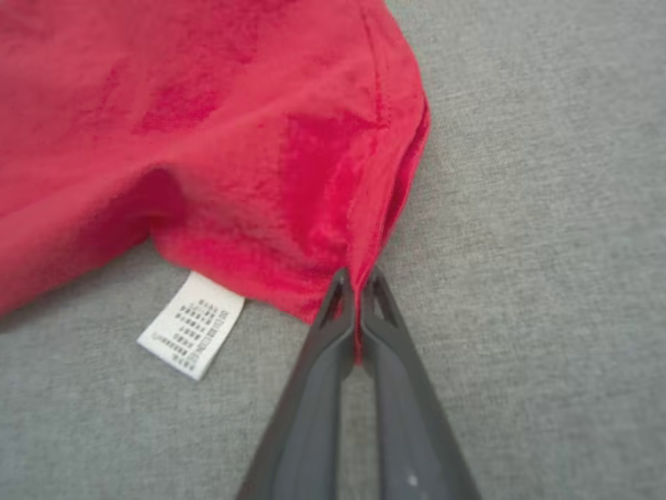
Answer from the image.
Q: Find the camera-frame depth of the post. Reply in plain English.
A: I don't see any post in this image.
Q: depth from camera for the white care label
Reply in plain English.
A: Its depth is about 4 in.
